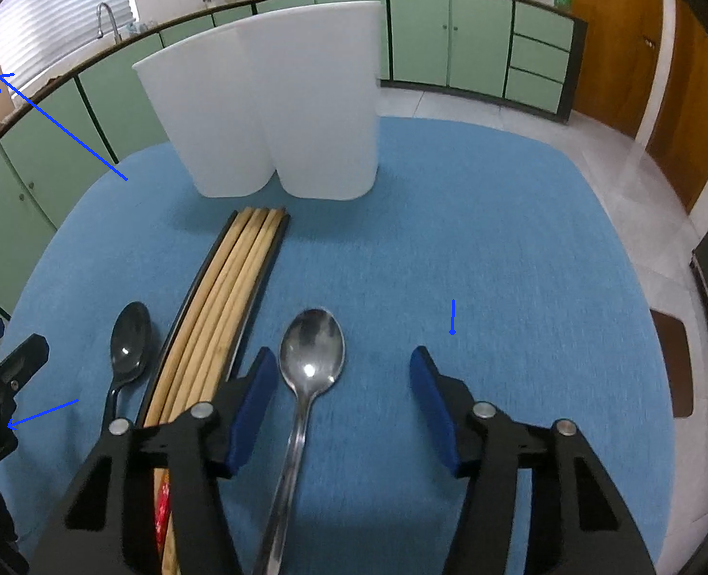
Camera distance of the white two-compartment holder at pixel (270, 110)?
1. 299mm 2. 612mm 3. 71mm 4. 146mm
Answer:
4
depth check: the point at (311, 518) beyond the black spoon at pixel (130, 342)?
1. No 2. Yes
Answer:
1
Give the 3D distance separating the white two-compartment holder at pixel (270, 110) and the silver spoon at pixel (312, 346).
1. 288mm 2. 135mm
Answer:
2
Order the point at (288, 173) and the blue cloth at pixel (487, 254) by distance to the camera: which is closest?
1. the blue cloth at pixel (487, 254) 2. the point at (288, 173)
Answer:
1
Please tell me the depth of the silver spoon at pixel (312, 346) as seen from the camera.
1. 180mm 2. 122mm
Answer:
2
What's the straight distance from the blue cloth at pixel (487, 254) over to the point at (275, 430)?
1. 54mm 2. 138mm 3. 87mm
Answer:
2
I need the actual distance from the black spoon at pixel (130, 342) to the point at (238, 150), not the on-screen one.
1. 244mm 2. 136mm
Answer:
2
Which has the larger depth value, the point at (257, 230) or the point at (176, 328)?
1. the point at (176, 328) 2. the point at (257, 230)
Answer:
2
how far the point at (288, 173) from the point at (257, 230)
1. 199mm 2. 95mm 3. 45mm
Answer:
3
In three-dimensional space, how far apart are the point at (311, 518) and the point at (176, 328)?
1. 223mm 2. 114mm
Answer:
2
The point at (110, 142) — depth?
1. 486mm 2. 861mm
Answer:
2
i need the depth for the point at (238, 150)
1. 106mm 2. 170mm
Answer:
2
